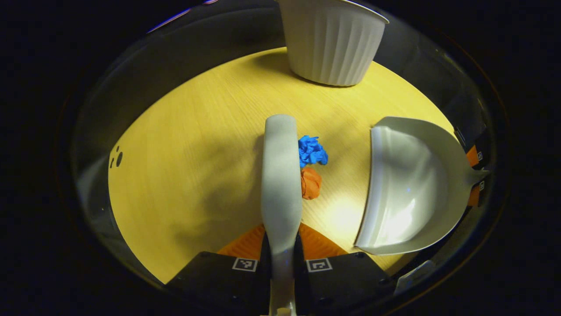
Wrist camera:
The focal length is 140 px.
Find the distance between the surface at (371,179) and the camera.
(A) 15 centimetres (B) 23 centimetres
(A)
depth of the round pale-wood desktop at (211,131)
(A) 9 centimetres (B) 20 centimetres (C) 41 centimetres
(B)
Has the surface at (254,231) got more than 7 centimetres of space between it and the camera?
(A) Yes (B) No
(A)
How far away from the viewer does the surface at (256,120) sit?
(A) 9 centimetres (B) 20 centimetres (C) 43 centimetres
(B)
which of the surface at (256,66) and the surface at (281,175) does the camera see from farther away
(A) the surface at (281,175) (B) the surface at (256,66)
(B)
